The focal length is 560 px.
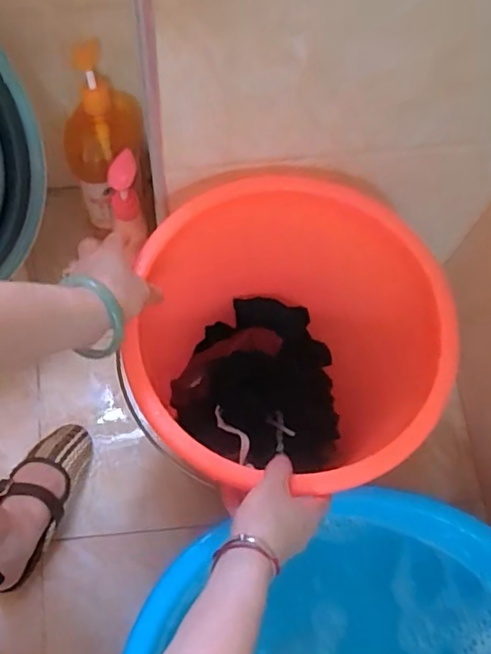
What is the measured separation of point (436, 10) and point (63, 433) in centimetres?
60.8

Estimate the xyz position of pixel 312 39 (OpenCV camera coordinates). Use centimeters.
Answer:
(4.8, -22.7, 54.0)

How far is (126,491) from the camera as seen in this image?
0.760 metres

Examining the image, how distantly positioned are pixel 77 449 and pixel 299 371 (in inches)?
12.57

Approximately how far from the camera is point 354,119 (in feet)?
2.081

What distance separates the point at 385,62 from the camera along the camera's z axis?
1.909 feet

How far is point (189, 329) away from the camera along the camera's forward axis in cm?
77.9

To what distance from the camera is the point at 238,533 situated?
0.395 meters

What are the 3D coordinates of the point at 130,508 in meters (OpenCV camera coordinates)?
(-0.167, 0.264, 0.746)

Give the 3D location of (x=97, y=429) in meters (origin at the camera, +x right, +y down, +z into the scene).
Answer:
(-0.224, 0.160, 0.796)

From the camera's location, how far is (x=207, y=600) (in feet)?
1.162

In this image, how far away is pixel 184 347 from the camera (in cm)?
78.9

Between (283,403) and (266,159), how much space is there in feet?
0.920

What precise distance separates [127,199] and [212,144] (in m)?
0.163

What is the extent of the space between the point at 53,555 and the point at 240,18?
0.628 m

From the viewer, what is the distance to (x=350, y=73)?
583 mm

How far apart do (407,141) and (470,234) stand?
0.236 m

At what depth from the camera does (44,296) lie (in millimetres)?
384
